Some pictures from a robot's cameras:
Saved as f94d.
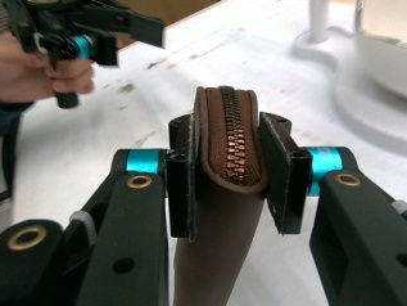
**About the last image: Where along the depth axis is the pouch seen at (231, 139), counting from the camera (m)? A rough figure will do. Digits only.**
0.10

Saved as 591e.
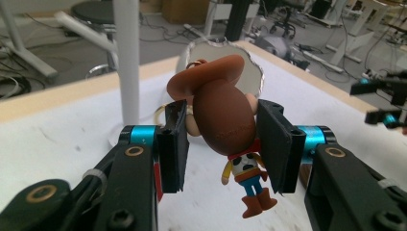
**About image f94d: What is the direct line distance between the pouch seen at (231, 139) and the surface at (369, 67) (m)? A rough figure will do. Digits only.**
0.16

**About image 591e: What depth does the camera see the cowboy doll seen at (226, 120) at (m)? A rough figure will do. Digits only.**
0.10

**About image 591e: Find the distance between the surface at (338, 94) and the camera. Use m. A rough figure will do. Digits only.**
0.55

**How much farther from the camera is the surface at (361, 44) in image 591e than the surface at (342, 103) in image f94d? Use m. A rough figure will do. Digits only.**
2.29

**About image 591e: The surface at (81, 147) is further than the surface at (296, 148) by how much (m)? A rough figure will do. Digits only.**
0.19

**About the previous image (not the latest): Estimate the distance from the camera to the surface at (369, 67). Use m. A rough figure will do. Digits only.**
0.20

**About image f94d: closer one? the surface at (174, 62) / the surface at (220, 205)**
surface at (220, 205)

